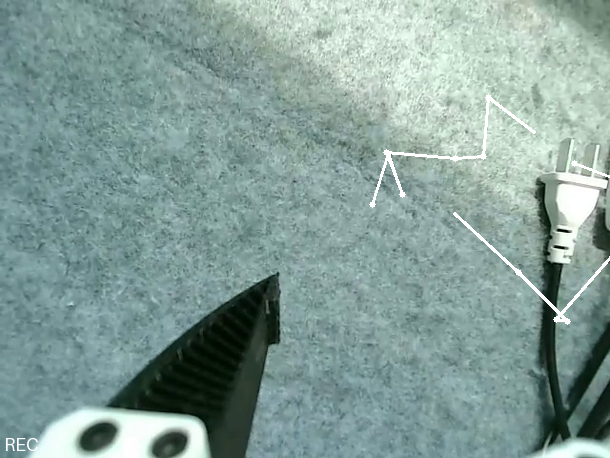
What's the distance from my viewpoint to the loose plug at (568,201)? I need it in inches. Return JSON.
{"estimate_in": 7.1}
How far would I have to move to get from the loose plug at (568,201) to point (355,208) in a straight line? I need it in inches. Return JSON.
{"estimate_in": 3.5}
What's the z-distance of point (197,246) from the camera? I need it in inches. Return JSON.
{"estimate_in": 6.6}
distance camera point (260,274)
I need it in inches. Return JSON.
{"estimate_in": 6.7}
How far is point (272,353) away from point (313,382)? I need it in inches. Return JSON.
{"estimate_in": 0.8}
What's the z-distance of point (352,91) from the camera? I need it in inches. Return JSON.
{"estimate_in": 7.0}
